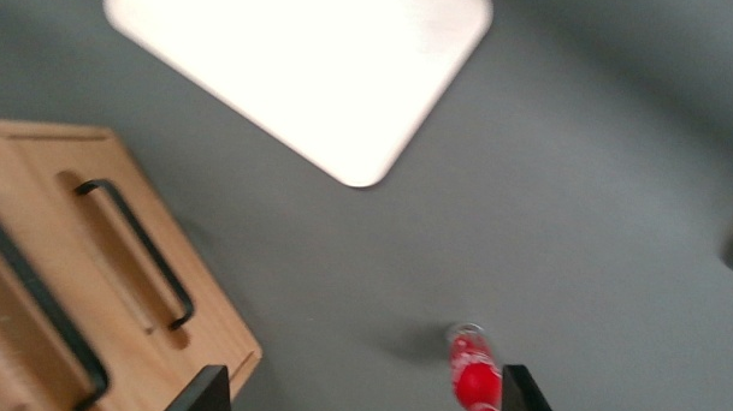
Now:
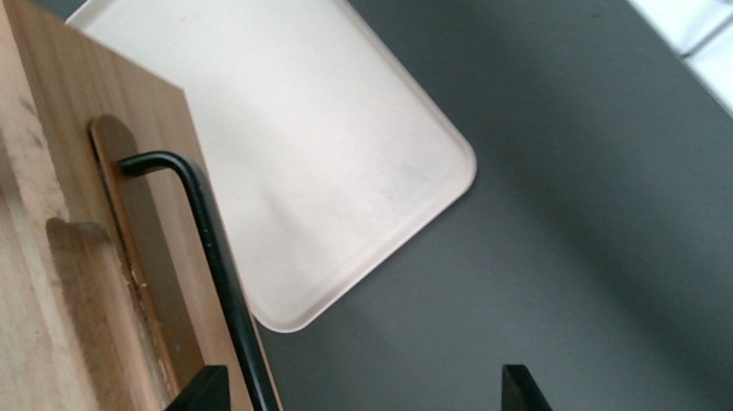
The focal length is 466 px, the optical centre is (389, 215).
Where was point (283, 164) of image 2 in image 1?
[326, 46]
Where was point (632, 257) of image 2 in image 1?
[637, 51]
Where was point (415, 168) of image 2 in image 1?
[438, 21]
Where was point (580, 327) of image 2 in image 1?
[605, 122]
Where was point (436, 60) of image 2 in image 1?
out of view
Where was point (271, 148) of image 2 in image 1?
[313, 36]
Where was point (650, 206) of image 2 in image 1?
[644, 2]
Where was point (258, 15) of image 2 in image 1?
out of view
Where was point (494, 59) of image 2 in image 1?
out of view
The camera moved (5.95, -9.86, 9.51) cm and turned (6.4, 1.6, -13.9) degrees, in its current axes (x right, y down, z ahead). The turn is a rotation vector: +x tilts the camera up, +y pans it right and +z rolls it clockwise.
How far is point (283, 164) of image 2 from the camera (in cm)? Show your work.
Same point in image 1: (326, 46)
Lens distortion: small
Corrected for the turn = (326, 46) rotated by (-6.4, -1.6, 13.9) degrees = (350, 91)
Parallax in y = 91 - 164 = -73 px
Pixels from centre = 91 - 215 = -124 px
Depth = (focal length × move down - pixels from centre × move ahead) / parallax = (466 × (-9.86) - (-124) × 9.51) / (-73) = (-4594.76 - (-1179.24)) / (-73) = -3415.52 / (-73) = 46.8 cm
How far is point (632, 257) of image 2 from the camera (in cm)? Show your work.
Same point in image 1: (637, 51)
Lens distortion: small
Corrected for the turn = (637, 51) rotated by (-6.4, -1.6, 13.9) degrees = (639, 168)
Parallax in y = 168 - 257 = -89 px
Pixels from centre = 168 - 215 = -47 px
Depth = (focal length × move down - pixels from centre × move ahead) / parallax = (466 × (-9.86) - (-47) × 9.51) / (-89) = (-4594.76 - (-446.97)) / (-89) = -4147.79 / (-89) = 46.6 cm
